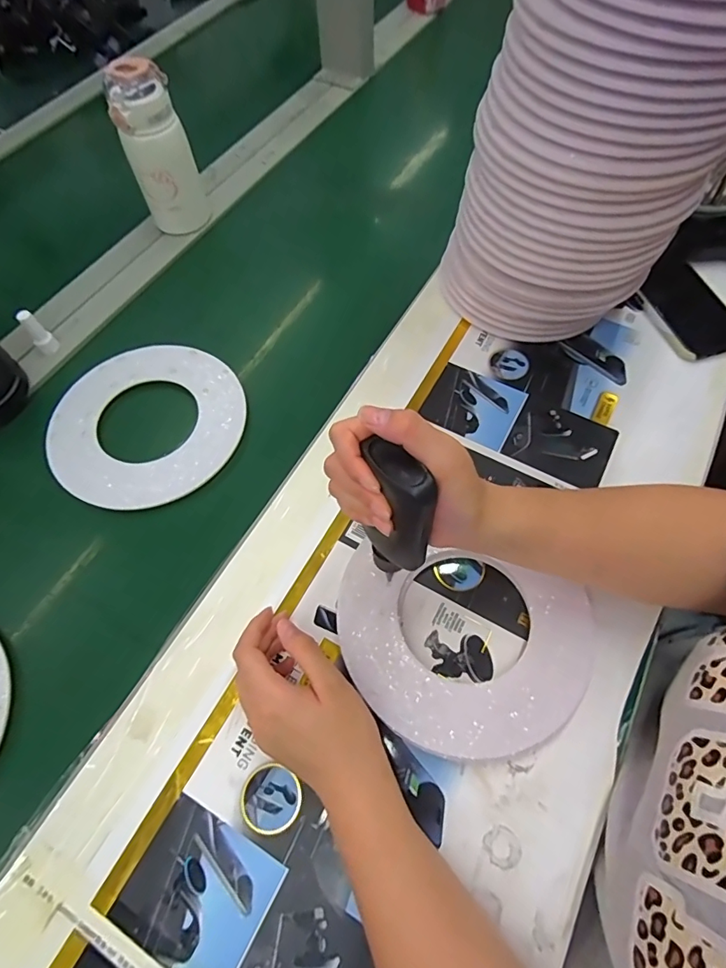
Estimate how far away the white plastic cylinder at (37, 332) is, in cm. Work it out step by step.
Opposite edges: (17, 312), (55, 353)
Actual size ~ 6.0 cm
Apparent size = sqrt((55 - 17)**2 + (353 - 312)**2) = 56 px
Focal length ~ 480 px
Depth = focal length * actual size / apparent size = 480 * 6.0 / 56 = 51.4 cm
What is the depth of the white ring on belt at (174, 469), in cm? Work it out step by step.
Opposite edges: (47, 427), (245, 427)
Actual size ~ 20.1 cm
Apparent size = 245 - 47 = 198 px
Depth = focal length * actual size / apparent size = 480 * 20.1 / 198 = 48.7 cm
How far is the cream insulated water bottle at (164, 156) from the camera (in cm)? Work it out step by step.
Opposite edges: (123, 56), (186, 234)
Actual size ~ 22.2 cm
Apparent size = sqrt((186 - 123)**2 + (234 - 56)**2) = 189 px
Depth = focal length * actual size / apparent size = 480 * 22.2 / 189 = 56.4 cm
